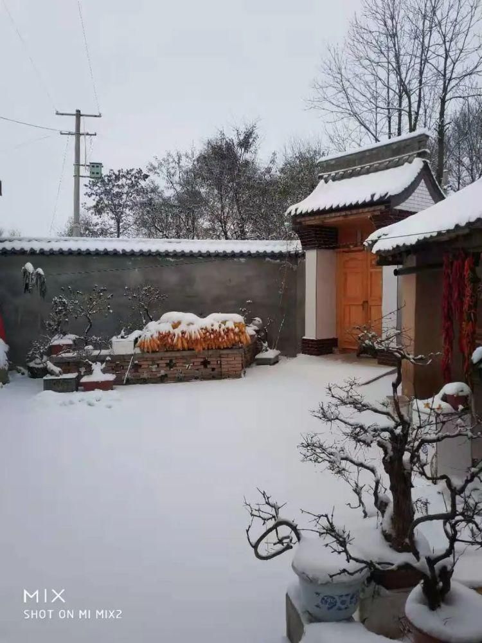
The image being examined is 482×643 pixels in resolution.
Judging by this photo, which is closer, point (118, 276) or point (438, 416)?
point (438, 416)

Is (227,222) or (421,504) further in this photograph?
(227,222)

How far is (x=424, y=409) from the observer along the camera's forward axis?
16.5 ft

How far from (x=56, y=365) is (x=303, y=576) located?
7.33m

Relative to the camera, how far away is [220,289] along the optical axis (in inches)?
450

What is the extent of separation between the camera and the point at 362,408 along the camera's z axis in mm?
3256

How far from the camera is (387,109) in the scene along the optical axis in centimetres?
1709

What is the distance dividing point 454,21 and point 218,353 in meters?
14.0

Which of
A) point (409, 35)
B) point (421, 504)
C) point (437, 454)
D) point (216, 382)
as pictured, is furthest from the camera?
point (409, 35)

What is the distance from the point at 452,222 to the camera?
4.81 m

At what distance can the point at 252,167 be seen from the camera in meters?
21.6

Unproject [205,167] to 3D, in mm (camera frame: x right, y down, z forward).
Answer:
(-1583, -6832, 21844)

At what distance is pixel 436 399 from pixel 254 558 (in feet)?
7.61

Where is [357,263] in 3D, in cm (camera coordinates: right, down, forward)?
(263, -132, 1116)

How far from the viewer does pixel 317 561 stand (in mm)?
2494

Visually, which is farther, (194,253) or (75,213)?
(75,213)

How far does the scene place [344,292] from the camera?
11367mm

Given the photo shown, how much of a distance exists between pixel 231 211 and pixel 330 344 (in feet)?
38.7

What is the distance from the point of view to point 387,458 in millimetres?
2896

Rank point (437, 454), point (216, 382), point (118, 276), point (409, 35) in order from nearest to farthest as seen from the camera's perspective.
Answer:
1. point (437, 454)
2. point (216, 382)
3. point (118, 276)
4. point (409, 35)

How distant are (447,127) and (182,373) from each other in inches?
535

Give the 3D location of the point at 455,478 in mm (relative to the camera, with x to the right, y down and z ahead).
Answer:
(1964, 1436, 4496)

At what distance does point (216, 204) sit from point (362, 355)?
1319cm
